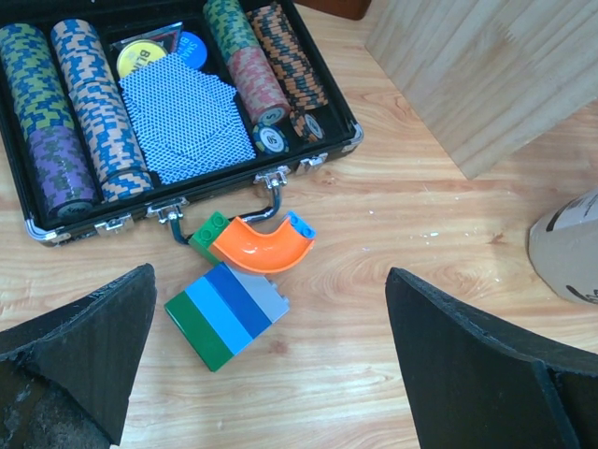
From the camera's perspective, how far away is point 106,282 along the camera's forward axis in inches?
12.69

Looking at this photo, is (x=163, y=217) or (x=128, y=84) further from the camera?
(x=128, y=84)

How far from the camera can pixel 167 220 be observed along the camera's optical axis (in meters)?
0.323

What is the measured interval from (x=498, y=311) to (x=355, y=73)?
0.970 ft

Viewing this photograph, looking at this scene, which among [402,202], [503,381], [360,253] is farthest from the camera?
[402,202]

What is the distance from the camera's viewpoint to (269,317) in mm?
318

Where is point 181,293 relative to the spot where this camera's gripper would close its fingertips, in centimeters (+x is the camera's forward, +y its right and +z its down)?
(15.8, -8.0, 3.4)

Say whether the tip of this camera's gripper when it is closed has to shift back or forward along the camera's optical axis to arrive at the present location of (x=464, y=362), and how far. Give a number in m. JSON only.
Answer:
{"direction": "back", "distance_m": 0.056}

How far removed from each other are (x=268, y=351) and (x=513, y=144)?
29.8 centimetres

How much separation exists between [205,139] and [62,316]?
0.287 meters

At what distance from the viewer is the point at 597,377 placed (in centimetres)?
5.8

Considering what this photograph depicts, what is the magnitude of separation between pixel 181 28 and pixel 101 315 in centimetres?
37.7

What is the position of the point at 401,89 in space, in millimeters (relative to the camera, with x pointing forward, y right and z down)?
(469, 116, -154)

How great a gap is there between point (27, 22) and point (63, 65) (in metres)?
0.053

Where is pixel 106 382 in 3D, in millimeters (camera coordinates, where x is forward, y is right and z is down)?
(100, -50, 41)

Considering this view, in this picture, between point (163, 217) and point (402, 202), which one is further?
point (402, 202)

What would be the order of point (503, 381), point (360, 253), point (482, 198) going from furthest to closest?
point (482, 198) → point (360, 253) → point (503, 381)

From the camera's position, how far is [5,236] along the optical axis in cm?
31.3

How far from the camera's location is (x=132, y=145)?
323mm

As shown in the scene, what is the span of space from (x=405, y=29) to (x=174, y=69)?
24.1 cm

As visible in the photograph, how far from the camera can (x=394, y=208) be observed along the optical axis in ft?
1.376

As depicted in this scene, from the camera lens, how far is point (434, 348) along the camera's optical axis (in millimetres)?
110

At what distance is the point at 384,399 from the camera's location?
0.352 meters

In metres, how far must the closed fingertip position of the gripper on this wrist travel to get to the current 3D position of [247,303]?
0.176

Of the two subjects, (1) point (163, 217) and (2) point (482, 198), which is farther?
(2) point (482, 198)

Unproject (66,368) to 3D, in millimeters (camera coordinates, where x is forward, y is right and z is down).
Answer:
(80, -48, 30)

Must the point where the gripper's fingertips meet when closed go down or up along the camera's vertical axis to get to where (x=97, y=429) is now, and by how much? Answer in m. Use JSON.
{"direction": "down", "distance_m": 0.032}
